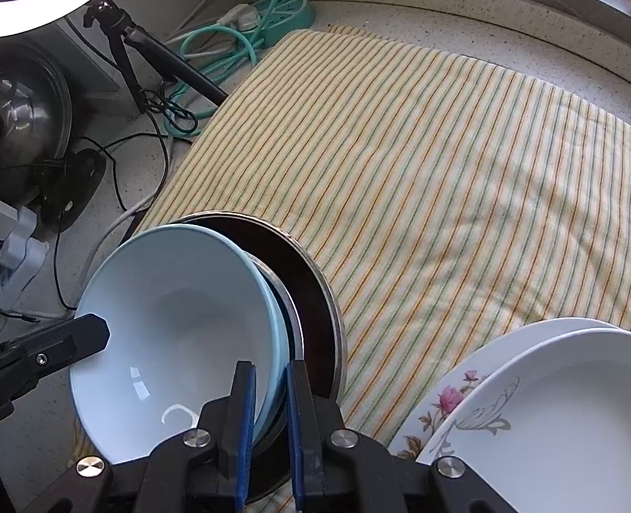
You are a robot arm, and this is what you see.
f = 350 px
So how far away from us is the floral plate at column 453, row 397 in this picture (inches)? 5.8
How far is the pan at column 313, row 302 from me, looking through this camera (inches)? 5.5
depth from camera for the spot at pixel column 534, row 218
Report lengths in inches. 7.5
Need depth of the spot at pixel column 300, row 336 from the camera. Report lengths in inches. 5.2
